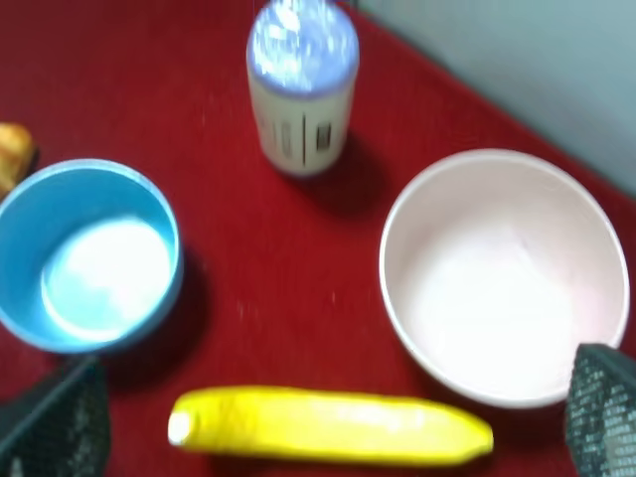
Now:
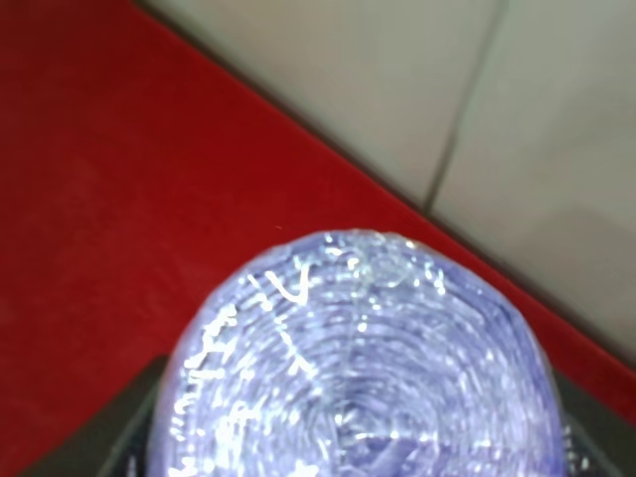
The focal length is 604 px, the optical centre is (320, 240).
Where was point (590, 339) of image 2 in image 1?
[463, 90]
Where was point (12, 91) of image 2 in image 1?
out of view
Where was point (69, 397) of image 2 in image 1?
[134, 123]
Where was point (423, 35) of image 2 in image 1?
out of view
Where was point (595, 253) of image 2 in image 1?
[457, 19]
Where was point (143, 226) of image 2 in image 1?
[169, 19]
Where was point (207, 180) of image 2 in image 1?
out of view
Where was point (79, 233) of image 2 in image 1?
[127, 24]
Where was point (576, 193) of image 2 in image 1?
out of view
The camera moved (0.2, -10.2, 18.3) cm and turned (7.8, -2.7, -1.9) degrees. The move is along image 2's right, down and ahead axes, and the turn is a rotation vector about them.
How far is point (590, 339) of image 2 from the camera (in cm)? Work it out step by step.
In image 1: (463, 90)
Lens distortion: small
With the camera's turn undone = (463, 90) rotated by (-7.8, 2.7, 1.9) degrees = (493, 179)
Parallax in y = 179 − 339 = -160 px
Pixels from centre = 179 − 240 = -61 px
Depth = (focal length × move down − pixels from centre × move ahead) / parallax = (604 × (-10.2) − (-61) × 18.3) / (-160) = (-6160.8 − (-1116.3)) / (-160) = -5044.5 / (-160) = 31.5 cm
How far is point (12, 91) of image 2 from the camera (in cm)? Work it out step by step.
In image 1: out of view, so can't triangulate
Estimated depth ≈ 35.0 cm
